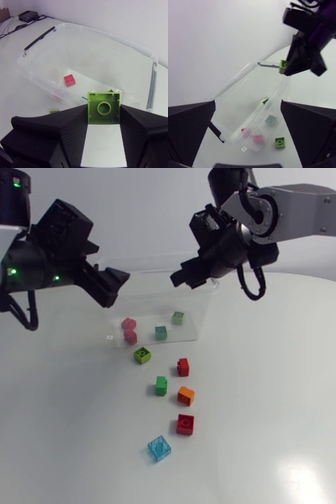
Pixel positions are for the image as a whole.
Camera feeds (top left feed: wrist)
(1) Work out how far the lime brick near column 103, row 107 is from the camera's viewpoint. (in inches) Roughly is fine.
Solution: about 4 in
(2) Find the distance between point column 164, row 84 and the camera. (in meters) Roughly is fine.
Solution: about 0.35 m
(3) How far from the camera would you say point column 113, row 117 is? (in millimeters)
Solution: about 93 mm
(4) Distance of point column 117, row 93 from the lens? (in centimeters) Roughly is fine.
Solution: about 9 cm
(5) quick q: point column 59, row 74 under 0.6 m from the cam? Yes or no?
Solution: yes
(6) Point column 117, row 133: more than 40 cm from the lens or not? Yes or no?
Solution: no
